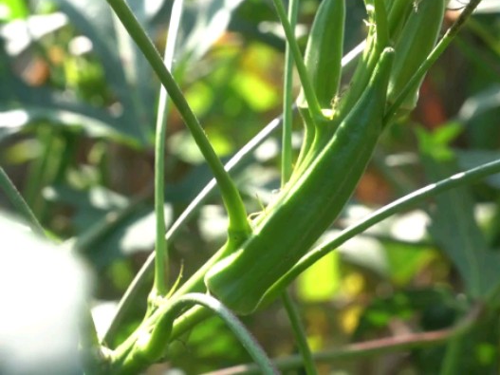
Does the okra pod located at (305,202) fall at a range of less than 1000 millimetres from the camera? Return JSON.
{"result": true}
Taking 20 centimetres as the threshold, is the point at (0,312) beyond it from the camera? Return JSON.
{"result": true}
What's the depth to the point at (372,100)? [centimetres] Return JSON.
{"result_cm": 70.1}
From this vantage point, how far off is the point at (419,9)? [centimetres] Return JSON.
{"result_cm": 71.7}
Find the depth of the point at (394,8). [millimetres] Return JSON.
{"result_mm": 723}
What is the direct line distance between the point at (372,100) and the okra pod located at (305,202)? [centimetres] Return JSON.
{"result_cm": 5.6}
